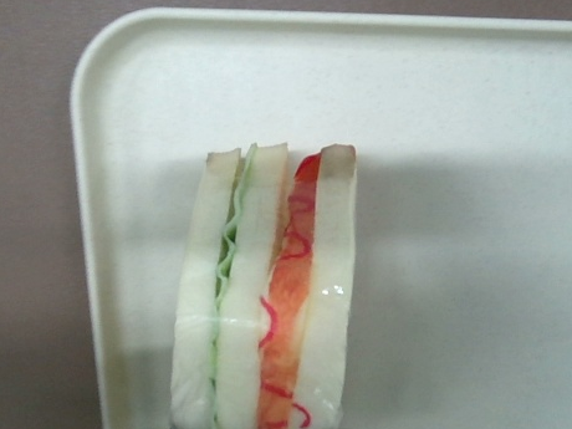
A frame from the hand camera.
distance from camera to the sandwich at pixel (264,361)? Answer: 11.4 centimetres
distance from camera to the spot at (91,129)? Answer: 18.1 centimetres
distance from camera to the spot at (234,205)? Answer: 14.0 centimetres
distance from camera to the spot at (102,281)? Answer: 19.1 centimetres
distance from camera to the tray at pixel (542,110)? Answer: 18.4 centimetres
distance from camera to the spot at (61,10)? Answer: 17.9 centimetres
